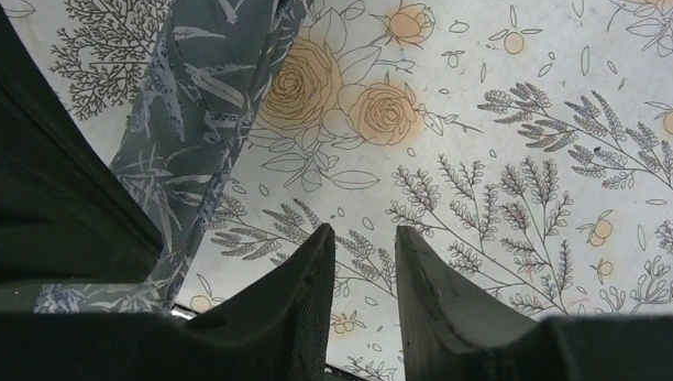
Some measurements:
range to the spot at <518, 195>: 21 centimetres
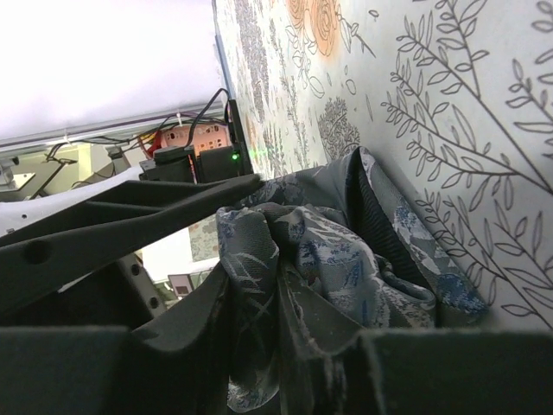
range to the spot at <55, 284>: 12 centimetres
